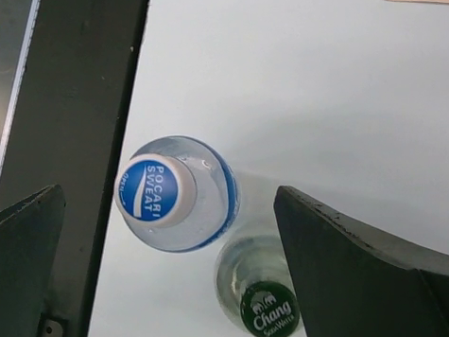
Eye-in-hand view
the green cap located at (268, 305) horizontal side vs hand ... right
the beverage located at (177, 191) z-depth ... 14 centimeters
